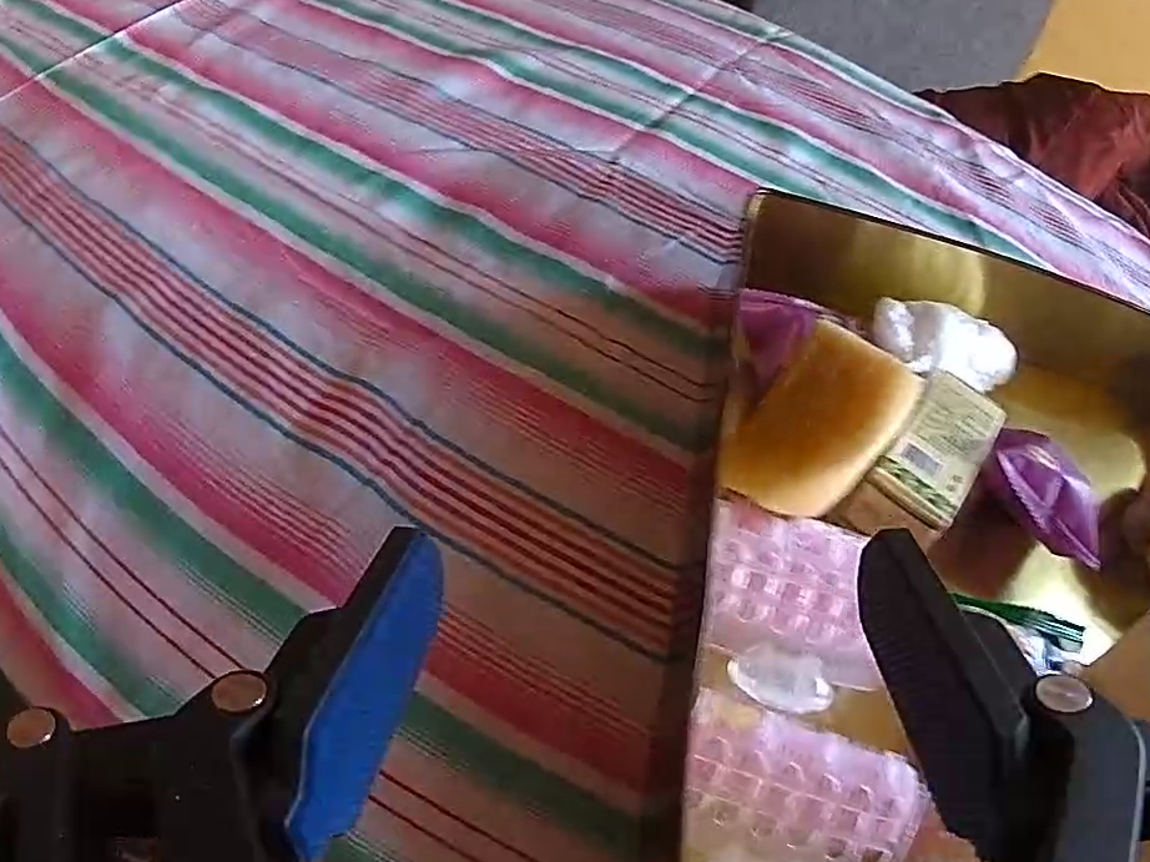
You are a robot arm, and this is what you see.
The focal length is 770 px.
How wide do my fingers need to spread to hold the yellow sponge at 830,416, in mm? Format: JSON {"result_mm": 36}
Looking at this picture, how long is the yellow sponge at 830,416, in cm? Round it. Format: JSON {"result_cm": 5}
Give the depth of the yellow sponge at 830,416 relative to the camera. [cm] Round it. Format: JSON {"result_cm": 20}
